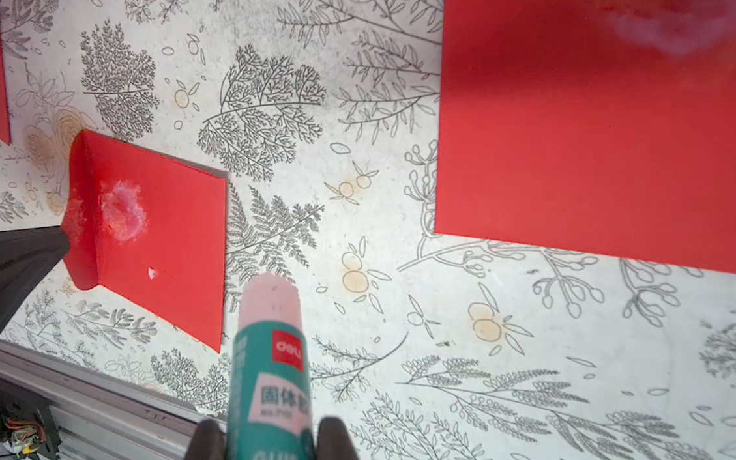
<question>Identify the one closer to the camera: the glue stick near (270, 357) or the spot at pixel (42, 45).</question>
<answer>glue stick near (270, 357)</answer>
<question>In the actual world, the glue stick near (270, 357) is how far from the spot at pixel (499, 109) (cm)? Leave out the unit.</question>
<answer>12</answer>
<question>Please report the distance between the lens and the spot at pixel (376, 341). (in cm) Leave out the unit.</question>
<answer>22</answer>
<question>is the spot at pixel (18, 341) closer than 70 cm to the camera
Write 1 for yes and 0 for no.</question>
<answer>1</answer>
